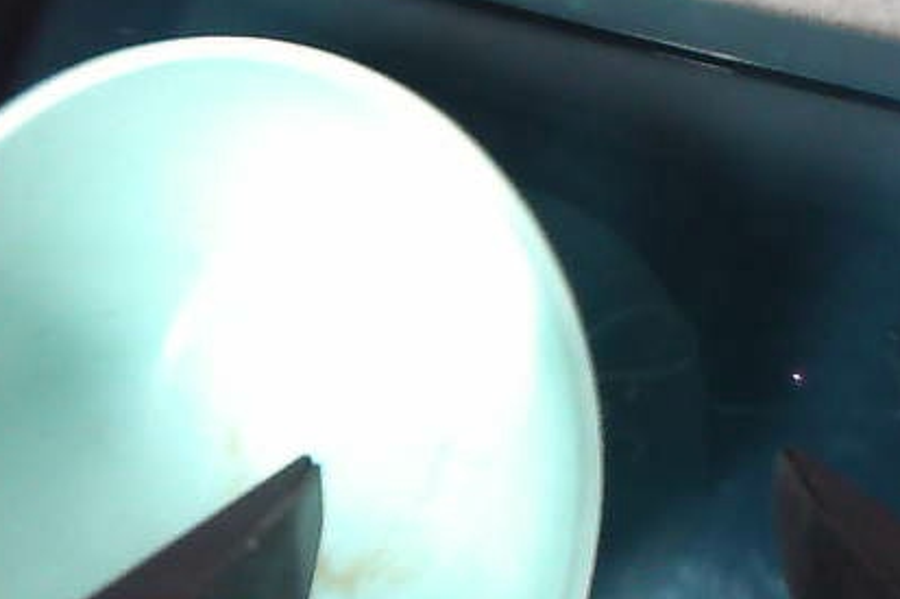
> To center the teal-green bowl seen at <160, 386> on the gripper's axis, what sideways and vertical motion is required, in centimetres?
You'd move 7.4 centimetres to the left and 2.0 centimetres down.
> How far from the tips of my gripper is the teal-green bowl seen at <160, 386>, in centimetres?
The gap is 9.9 centimetres.
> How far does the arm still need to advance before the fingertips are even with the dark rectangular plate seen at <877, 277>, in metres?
Close to 0.052 metres.
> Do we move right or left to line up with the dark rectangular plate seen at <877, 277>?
Hmm, right.
